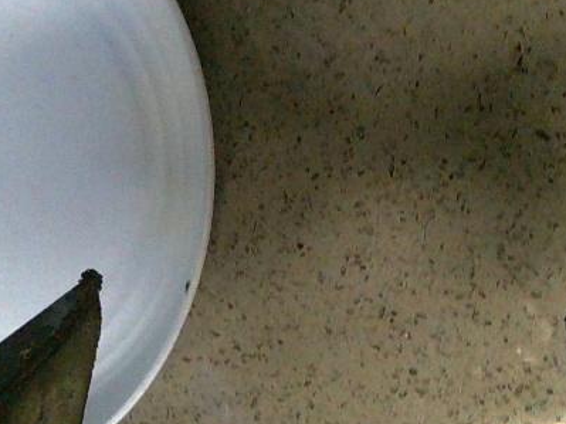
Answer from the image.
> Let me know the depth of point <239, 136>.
Approx. 19.0 centimeters
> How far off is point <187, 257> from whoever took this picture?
Approx. 17.7 centimeters
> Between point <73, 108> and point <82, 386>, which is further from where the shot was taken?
Point <73, 108>
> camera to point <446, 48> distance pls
Approx. 16.8 centimeters
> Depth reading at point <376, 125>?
Approx. 17.6 centimeters
